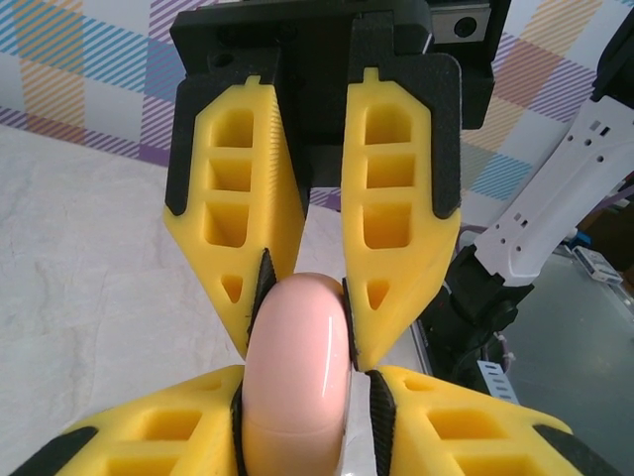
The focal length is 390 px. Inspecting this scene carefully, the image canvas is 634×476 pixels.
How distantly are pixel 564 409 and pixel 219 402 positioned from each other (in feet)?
2.00

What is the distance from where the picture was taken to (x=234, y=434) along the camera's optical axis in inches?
2.71

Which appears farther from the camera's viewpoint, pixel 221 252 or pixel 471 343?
pixel 471 343

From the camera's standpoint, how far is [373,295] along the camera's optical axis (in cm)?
8.3

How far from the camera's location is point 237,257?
3.41 inches

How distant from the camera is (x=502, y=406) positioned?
0.222ft

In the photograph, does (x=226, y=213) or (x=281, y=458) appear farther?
(x=226, y=213)

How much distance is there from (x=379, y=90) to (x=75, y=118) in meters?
0.70

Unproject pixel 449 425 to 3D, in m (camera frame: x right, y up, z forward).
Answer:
(0.024, -0.033, 0.068)

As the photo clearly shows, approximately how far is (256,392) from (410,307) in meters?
0.04

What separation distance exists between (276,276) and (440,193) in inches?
1.64

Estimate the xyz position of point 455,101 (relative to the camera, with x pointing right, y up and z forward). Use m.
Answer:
(0.032, 0.031, 0.086)

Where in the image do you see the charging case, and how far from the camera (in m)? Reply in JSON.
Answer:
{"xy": [297, 347], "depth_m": 0.069}

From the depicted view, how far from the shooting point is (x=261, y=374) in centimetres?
6.9

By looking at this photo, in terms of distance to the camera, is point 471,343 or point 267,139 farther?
point 471,343

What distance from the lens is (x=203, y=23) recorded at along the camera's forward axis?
105mm

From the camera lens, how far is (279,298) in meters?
0.08

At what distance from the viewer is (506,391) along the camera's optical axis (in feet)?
1.66
